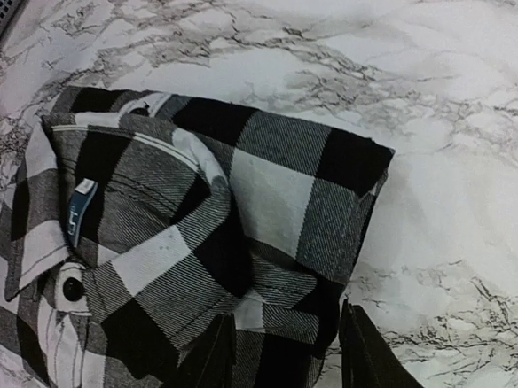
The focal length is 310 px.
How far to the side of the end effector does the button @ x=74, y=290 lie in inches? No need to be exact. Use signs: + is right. -4
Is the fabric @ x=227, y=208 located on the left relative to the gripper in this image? yep
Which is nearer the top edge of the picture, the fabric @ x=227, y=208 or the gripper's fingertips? the fabric @ x=227, y=208
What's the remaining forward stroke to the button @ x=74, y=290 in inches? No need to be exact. 1
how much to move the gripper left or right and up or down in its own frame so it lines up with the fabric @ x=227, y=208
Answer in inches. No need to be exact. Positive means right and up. (-1, 1)
